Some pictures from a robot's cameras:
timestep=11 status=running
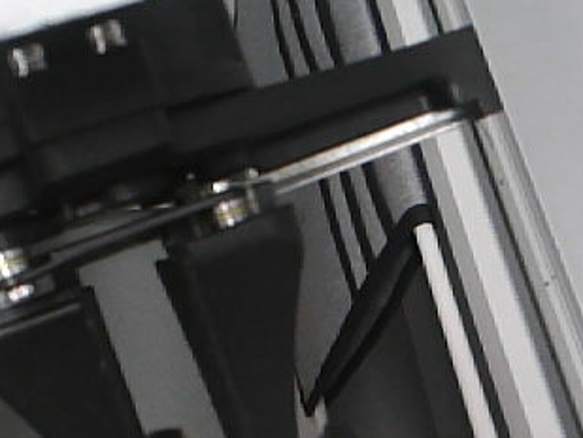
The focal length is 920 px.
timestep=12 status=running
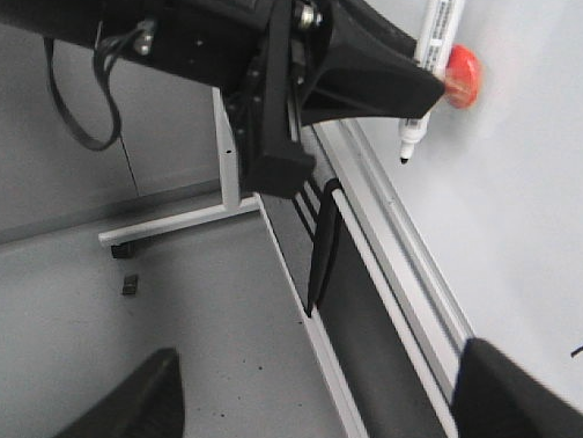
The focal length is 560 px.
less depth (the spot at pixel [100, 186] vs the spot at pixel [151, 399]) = spot at pixel [151, 399]
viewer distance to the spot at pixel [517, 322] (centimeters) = 30.9
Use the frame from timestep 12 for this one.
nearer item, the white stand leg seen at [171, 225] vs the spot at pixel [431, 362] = spot at pixel [431, 362]
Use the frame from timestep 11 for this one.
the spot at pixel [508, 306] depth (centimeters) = 39.9
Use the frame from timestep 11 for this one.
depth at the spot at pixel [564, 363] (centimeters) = 34.8
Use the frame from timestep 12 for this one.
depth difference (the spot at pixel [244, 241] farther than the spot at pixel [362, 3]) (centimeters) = 105.5
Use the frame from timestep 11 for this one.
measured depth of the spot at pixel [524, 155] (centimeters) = 37.8
